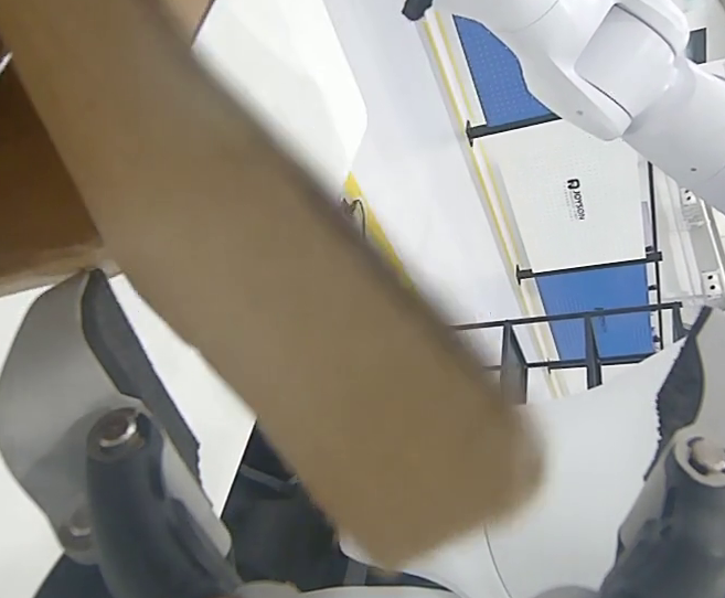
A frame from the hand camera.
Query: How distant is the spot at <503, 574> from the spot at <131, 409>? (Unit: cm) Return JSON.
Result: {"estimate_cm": 47.0}
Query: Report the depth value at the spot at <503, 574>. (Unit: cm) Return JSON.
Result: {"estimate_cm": 46.0}
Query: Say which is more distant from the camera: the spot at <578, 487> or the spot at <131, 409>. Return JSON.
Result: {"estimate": "spot at <578, 487>"}
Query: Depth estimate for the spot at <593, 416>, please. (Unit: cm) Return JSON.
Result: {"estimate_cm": 45.0}
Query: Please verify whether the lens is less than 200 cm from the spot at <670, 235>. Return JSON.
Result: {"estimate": false}
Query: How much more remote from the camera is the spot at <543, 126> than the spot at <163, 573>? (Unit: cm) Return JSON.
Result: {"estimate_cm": 326.2}
